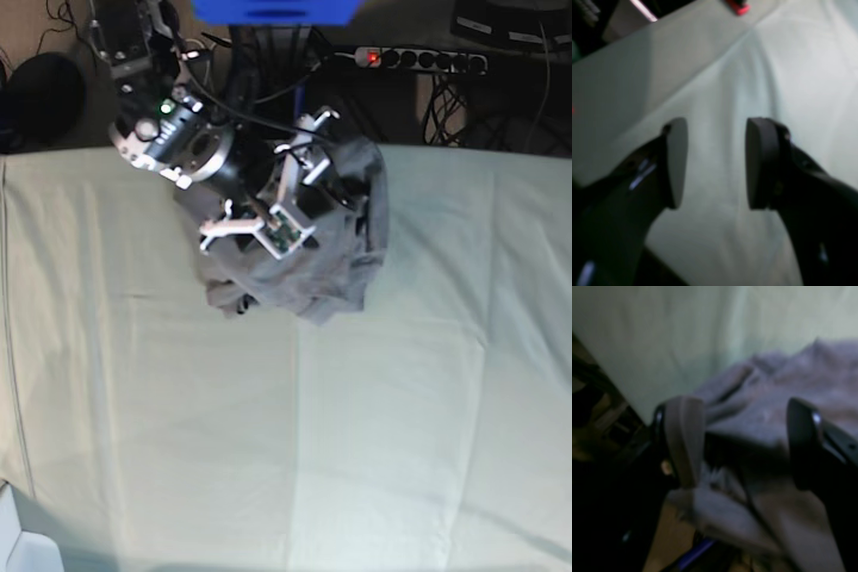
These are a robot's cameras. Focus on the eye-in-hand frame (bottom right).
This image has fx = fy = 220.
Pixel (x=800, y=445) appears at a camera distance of 3.5 in.
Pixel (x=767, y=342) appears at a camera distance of 9.5 in.
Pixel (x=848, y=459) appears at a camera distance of 2.5 in.
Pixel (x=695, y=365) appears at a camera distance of 10.0 in.
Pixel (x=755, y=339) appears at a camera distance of 9.7 in.
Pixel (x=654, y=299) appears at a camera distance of 11.7 in.
